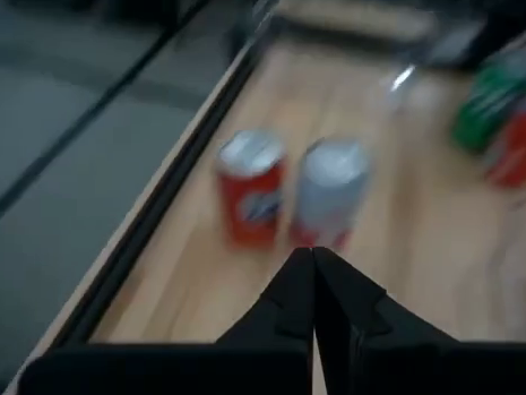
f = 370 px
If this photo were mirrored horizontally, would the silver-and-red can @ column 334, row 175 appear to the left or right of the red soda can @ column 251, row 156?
Left.
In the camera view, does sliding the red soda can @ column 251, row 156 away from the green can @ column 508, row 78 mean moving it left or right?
Left.
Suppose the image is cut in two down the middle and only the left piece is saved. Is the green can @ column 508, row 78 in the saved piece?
No.
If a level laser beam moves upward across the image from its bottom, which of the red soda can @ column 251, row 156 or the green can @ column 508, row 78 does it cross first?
The red soda can.
